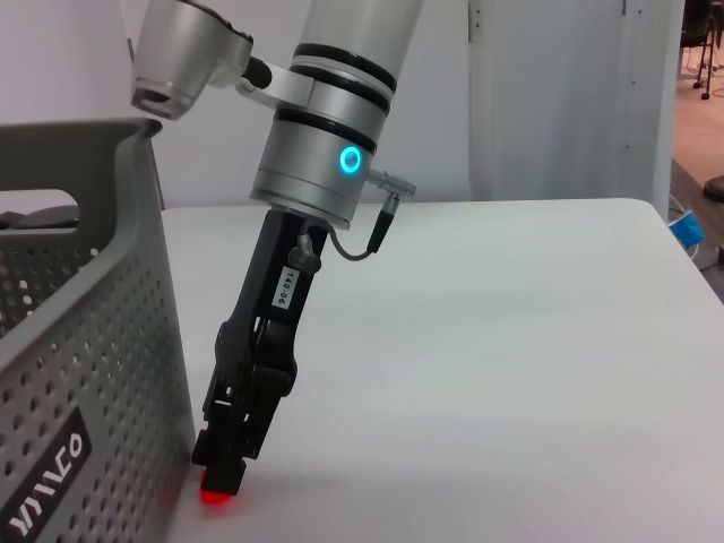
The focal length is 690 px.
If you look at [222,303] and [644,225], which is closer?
[222,303]

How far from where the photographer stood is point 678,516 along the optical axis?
0.341m

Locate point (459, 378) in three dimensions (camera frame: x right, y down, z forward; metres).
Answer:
(0.071, 0.070, 0.469)

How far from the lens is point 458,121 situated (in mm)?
819

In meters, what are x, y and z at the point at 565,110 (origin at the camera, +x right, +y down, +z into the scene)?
(0.282, -0.223, 0.932)

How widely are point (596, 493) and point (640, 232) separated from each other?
39.7 cm

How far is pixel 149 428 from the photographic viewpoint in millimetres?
326

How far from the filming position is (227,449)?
35.4 centimetres

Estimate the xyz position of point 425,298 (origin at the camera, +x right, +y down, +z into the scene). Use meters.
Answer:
(0.061, 0.019, 0.587)

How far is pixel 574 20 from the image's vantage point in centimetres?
89.5

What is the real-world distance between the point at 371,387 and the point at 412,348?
5.7 centimetres

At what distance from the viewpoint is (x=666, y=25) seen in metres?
1.496

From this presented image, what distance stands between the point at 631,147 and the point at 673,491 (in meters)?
1.405

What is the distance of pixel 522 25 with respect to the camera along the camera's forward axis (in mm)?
822

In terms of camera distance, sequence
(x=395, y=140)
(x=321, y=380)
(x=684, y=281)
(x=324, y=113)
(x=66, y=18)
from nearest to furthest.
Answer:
(x=324, y=113)
(x=321, y=380)
(x=684, y=281)
(x=66, y=18)
(x=395, y=140)

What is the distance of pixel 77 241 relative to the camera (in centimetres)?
40.1

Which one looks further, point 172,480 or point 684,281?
point 684,281

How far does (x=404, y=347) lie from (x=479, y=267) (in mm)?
161

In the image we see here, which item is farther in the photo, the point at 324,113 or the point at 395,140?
the point at 395,140

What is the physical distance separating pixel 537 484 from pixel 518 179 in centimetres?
58.8

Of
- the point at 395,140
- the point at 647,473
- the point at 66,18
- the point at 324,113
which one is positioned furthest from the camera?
the point at 395,140

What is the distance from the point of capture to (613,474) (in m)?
0.373

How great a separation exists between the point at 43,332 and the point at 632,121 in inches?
62.73
